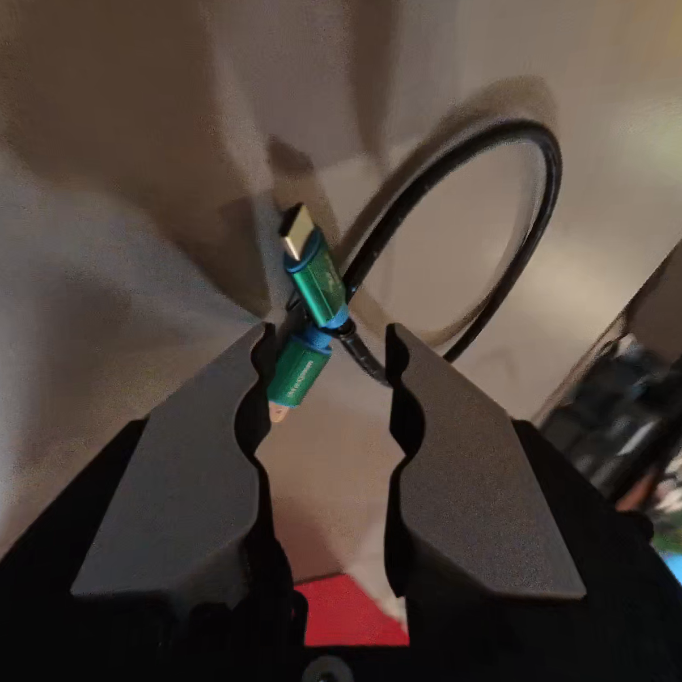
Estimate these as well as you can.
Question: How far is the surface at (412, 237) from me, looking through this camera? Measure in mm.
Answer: 186 millimetres

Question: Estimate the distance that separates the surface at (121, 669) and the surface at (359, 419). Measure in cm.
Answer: 19.7 centimetres

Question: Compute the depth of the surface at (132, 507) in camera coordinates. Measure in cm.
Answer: 7.3 centimetres

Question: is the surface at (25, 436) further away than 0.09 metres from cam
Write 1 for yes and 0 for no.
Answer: 1

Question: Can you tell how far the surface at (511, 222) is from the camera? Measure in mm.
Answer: 234 millimetres

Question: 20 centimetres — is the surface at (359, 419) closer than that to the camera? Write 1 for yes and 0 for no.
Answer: 0

